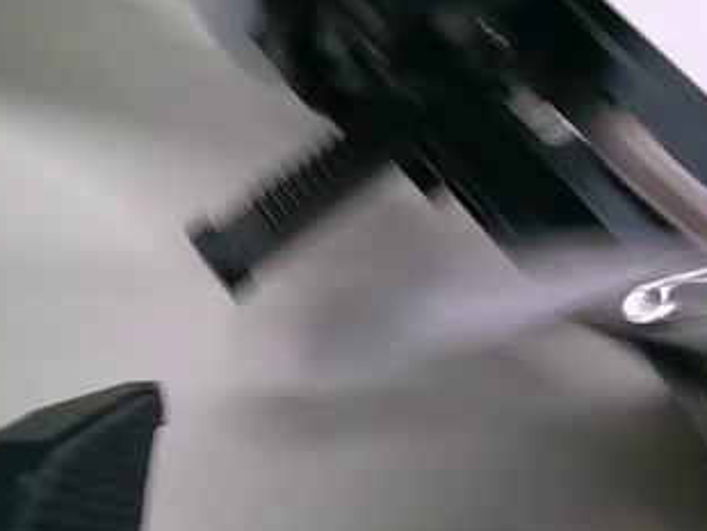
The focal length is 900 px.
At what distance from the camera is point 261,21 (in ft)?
0.527

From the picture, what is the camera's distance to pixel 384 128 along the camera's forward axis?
0.505 ft

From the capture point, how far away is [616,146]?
5.48 inches

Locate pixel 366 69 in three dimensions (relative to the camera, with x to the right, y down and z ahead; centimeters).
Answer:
(0.2, -3.1, 14.8)

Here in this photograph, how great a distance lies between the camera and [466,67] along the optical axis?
0.467 ft

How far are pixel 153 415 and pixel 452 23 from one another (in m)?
0.073

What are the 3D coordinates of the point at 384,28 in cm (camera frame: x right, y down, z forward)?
(0.5, -3.4, 13.5)

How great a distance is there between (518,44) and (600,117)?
17 mm

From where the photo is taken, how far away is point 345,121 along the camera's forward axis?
161mm

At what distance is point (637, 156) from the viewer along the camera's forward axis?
0.137 meters

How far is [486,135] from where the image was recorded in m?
0.143

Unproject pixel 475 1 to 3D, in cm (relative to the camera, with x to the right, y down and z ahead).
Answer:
(1.8, -3.8, 13.5)

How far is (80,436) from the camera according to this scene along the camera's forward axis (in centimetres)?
7.8

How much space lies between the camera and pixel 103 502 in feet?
0.265
